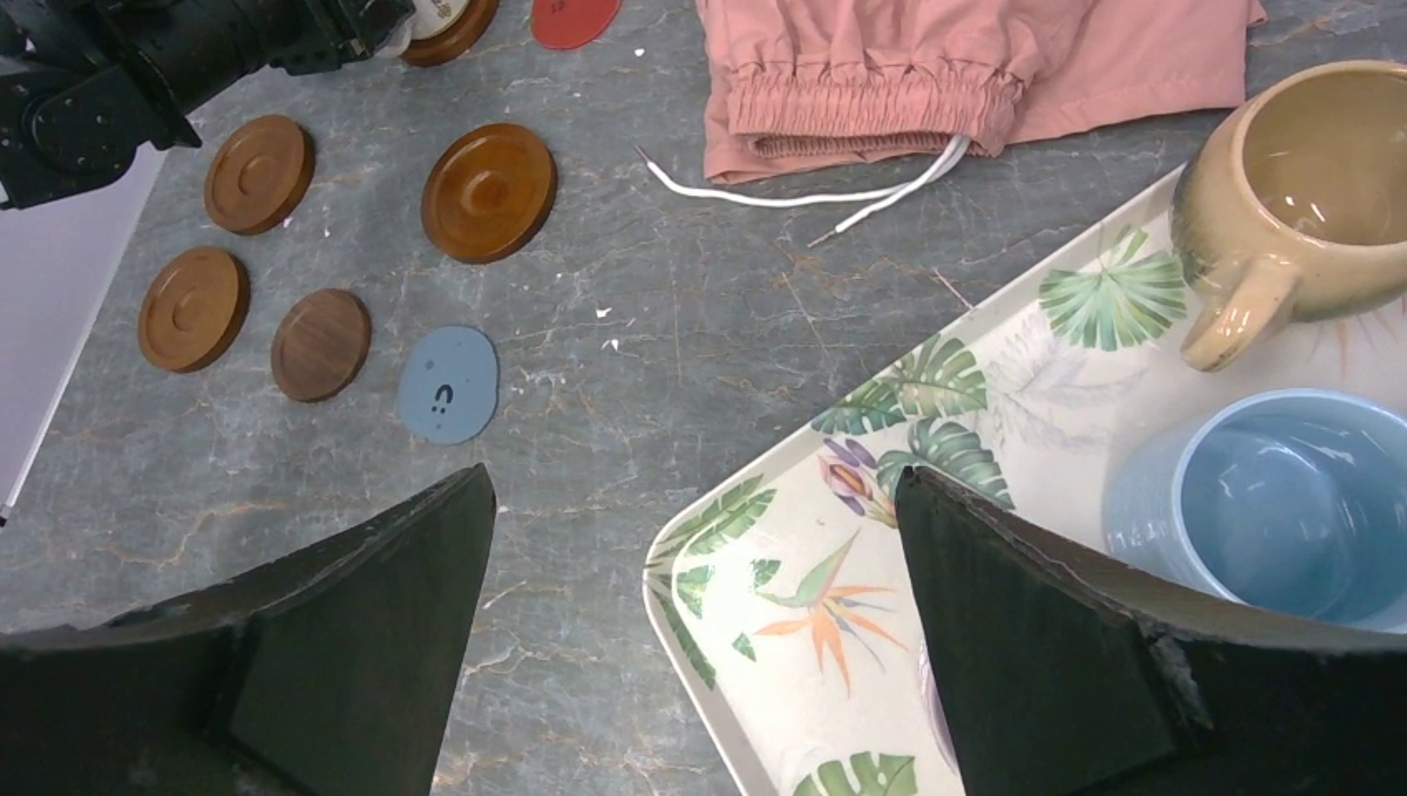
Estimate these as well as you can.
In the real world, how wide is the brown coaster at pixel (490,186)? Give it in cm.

10.8 centimeters

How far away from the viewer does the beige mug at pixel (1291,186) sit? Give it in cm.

33.8 centimeters

